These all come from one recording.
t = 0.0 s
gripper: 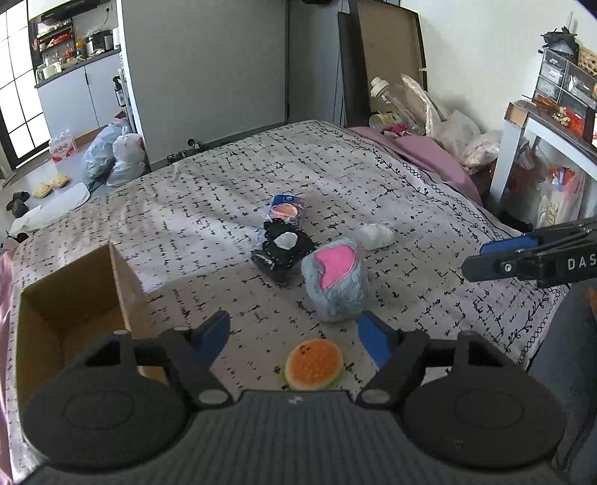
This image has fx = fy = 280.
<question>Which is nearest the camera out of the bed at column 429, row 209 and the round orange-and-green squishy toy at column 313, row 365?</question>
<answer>the round orange-and-green squishy toy</answer>
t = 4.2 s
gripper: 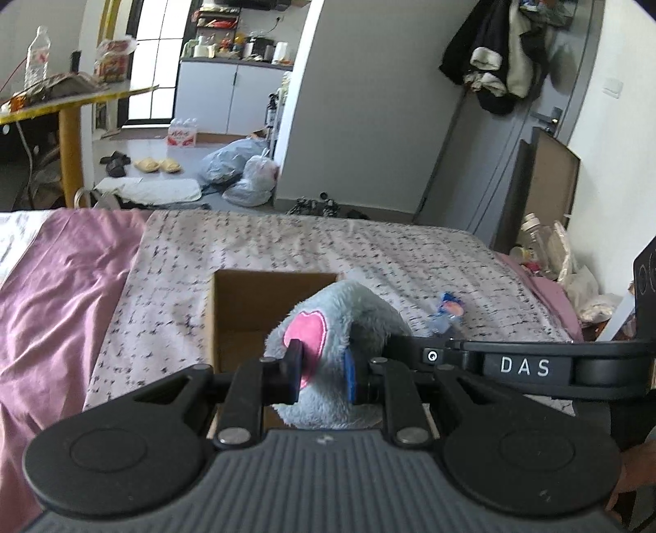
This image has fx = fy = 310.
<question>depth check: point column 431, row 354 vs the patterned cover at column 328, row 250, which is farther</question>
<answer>the patterned cover at column 328, row 250</answer>
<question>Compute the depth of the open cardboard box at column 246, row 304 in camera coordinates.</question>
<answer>about 35.9 cm</answer>
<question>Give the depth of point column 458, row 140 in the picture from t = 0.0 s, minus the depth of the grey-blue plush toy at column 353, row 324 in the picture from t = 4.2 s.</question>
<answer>47.7 cm</answer>
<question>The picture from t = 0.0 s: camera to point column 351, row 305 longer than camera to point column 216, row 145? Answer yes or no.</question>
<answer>no</answer>
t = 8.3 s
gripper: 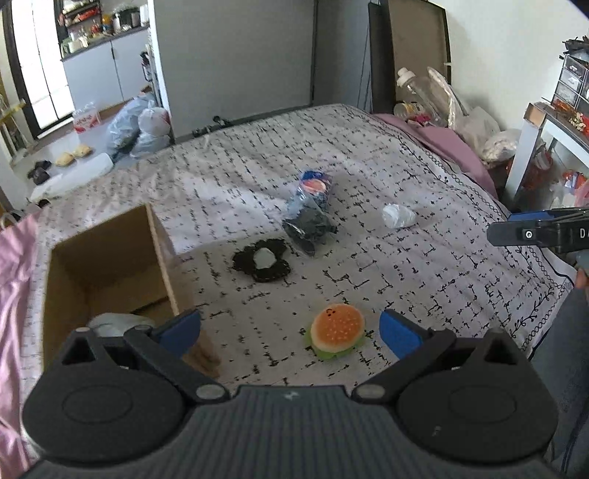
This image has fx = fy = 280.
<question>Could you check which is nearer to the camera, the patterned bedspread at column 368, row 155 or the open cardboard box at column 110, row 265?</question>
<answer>the open cardboard box</answer>
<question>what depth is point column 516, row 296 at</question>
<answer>about 31.0 cm</answer>
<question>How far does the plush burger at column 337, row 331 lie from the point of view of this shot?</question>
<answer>about 26.6 cm</answer>
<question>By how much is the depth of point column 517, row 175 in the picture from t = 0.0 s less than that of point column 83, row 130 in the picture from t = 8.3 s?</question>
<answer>119.0 cm</answer>
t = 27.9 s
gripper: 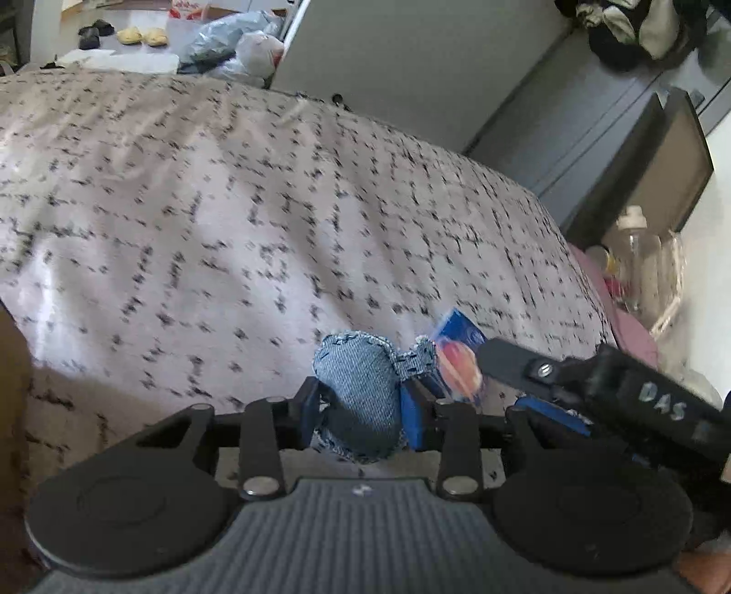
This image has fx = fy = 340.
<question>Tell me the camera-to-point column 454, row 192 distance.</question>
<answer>about 35.3 cm</answer>
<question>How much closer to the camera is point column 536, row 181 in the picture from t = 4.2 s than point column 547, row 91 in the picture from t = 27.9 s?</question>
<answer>20.6 cm</answer>
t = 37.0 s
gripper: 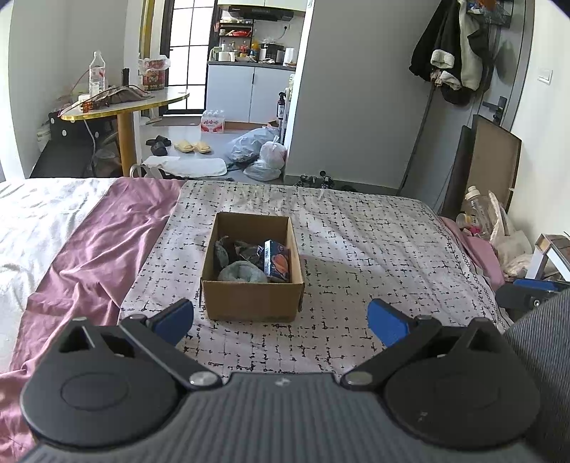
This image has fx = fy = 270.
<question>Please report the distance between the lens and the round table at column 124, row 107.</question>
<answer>about 68.0 cm</answer>
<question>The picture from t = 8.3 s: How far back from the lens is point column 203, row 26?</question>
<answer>about 100.5 cm</answer>
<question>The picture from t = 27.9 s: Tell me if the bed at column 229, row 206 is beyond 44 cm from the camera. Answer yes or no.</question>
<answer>no</answer>
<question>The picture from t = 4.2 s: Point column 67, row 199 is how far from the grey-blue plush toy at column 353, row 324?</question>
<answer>about 100.1 cm</answer>
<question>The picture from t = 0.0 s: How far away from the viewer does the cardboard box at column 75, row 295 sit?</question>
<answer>about 26.2 cm</answer>
